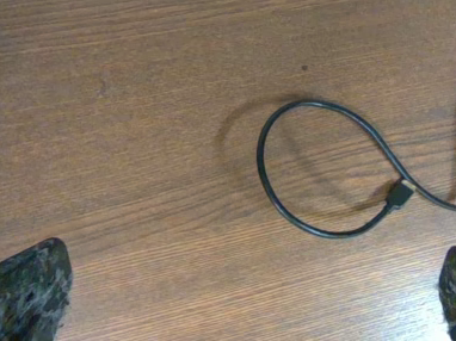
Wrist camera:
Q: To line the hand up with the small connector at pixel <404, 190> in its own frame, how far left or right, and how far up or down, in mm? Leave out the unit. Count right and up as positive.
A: (121, -123)
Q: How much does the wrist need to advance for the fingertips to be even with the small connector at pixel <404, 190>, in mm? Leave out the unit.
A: 205
